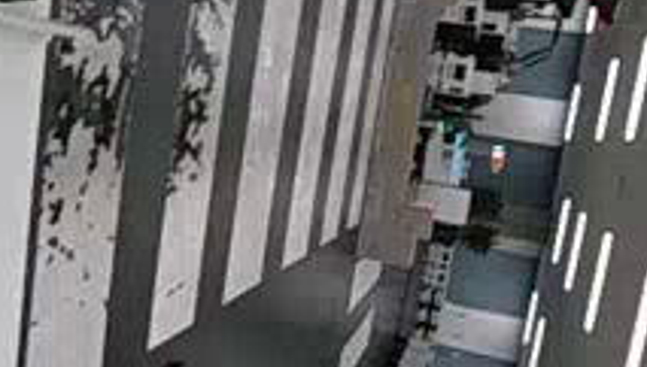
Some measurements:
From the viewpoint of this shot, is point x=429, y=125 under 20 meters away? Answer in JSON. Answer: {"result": true}
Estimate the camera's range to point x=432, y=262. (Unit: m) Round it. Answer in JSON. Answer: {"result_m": 14.6}
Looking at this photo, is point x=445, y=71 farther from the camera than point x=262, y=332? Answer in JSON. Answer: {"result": true}
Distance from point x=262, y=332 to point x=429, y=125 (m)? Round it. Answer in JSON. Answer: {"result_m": 5.7}
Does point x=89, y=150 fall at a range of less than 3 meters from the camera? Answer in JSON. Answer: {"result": true}
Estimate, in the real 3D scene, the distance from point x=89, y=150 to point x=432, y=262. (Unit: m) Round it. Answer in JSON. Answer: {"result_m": 13.2}
